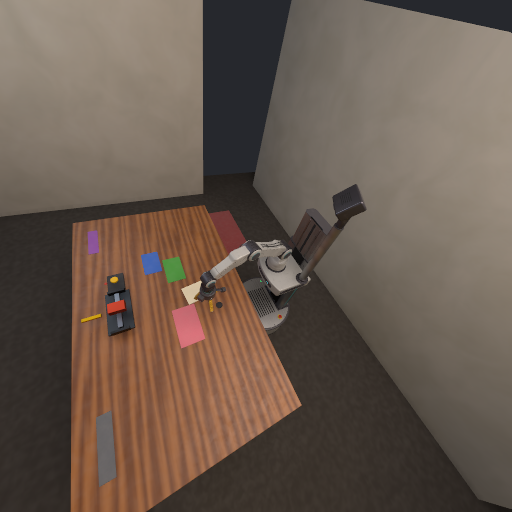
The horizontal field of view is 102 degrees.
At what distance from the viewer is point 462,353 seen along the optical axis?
1.475 metres

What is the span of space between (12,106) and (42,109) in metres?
0.188

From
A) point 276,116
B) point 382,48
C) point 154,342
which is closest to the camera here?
point 154,342

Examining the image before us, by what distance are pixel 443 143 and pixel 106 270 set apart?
2.325 m

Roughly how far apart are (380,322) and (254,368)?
58.89 inches

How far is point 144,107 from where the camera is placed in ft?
6.917

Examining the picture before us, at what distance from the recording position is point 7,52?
1.519 meters

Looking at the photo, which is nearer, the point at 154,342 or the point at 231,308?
the point at 154,342

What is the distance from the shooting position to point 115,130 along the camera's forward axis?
2149mm

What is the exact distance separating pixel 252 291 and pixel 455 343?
1.626 m

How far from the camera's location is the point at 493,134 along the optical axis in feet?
3.647

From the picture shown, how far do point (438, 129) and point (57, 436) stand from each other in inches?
126.72

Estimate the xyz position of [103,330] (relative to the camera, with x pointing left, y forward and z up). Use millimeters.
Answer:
(847, 1135, -414)

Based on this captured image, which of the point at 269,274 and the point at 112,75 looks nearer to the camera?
the point at 269,274

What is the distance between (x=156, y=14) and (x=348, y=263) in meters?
2.797

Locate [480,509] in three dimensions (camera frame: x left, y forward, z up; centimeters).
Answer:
(-173.5, 157.8, -195.9)

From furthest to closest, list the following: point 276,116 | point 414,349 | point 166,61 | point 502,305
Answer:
point 276,116
point 166,61
point 414,349
point 502,305

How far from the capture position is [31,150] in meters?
1.984

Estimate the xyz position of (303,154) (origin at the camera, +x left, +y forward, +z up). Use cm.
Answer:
(-55.5, 238.6, 118.6)

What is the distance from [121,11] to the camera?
5.248 ft

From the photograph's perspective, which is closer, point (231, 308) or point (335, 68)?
point (231, 308)

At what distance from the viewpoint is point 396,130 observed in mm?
1507

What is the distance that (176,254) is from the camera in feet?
5.031
